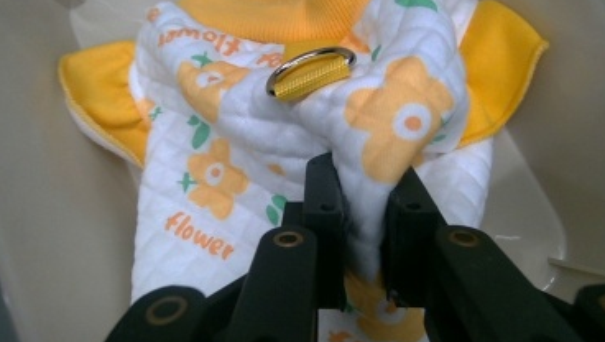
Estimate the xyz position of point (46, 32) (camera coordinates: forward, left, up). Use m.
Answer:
(0.171, 0.120, 0.065)

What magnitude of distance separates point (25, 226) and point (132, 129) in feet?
0.205

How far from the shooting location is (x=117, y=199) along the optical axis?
0.165 metres

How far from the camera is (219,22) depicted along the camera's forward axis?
0.458ft

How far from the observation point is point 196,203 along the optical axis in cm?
14.2

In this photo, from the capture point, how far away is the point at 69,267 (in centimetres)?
12.4

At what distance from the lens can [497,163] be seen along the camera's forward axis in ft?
0.534

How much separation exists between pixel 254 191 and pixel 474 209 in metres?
0.073

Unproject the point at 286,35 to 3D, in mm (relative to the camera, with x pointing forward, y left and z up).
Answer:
(139, 6, 53)

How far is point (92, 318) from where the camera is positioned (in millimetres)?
123

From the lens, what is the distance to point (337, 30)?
13.2 centimetres

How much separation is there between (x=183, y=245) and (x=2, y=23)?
11.7 centimetres

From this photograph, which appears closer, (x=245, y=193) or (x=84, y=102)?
(x=245, y=193)

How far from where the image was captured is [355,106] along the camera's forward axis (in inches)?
2.85

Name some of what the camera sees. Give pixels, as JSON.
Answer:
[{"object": "quilted flower garment", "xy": [300, 130]}]

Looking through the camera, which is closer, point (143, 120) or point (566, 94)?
point (566, 94)

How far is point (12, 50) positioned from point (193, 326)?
0.152 meters

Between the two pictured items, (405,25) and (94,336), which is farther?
(94,336)
